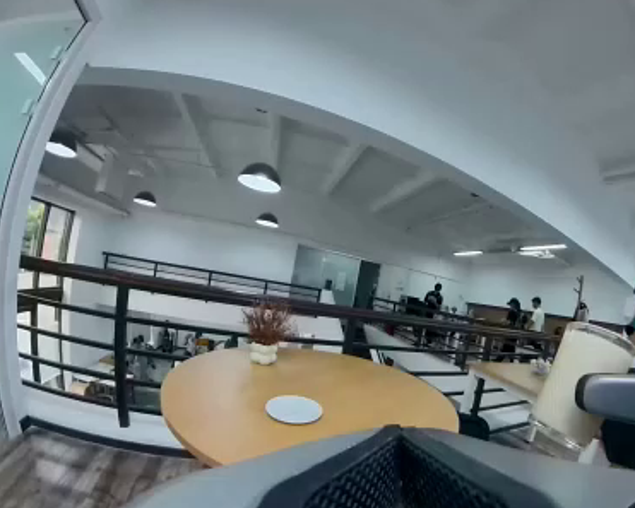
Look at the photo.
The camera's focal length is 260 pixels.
**Question:** camera to the cup at (569, 382) distance pls
If something is missing from the image, reply absent.
**Answer:** 0.10 meters

**Question:** Please report the distance between the lens and the dish. If something is missing from the image, reply absent.
**Answer:** 0.64 meters

**Question:** Give me the depth of the surface at (223, 134).
**Answer:** 5.15 meters

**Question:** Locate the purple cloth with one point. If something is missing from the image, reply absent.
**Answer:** absent

**Question:** From this vantage point, how far off is the surface at (190, 248)?
**Answer:** 6.67 meters

